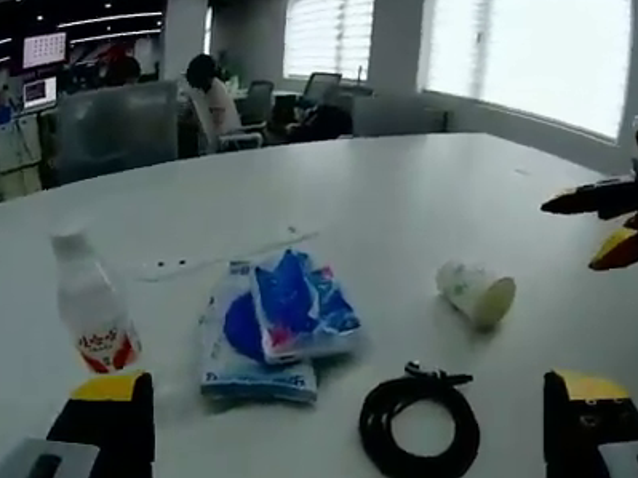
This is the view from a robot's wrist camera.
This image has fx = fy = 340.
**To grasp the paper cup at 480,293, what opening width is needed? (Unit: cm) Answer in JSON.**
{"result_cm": 5.9}

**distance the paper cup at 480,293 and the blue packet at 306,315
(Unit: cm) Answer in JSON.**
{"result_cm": 19.7}

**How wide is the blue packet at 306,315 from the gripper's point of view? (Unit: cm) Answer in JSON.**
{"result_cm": 9.9}

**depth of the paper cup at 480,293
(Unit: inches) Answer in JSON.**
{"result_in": 14.6}

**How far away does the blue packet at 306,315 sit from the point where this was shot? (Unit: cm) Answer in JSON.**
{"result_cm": 33.2}

